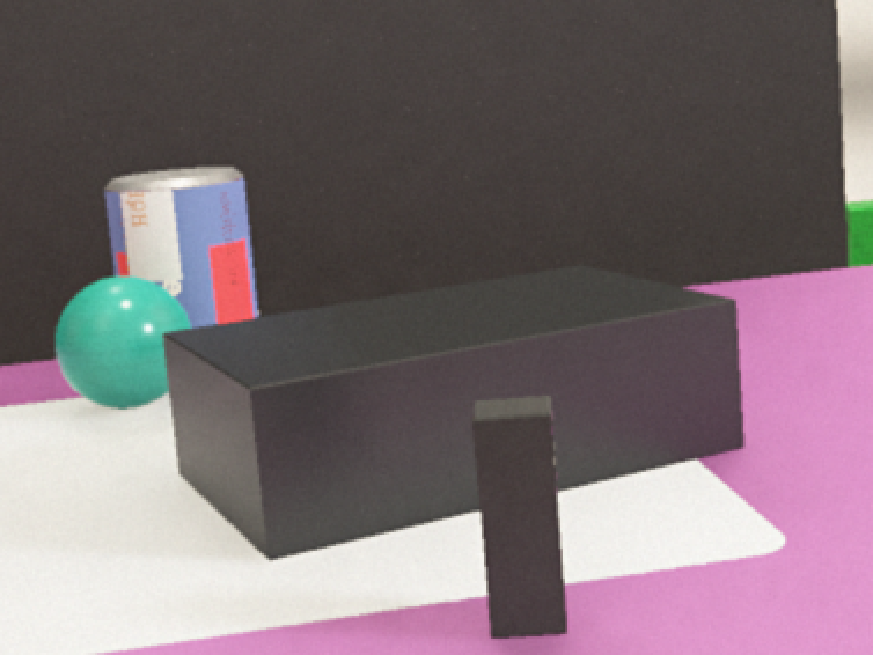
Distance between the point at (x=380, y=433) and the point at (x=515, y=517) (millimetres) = 109
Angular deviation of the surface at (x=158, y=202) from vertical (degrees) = 1
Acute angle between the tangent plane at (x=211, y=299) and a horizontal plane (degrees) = 90
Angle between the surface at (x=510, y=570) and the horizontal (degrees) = 90
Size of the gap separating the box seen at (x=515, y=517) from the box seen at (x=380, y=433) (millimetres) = 86
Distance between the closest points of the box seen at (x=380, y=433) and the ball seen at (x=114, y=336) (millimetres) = 107
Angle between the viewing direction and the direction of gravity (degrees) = 79
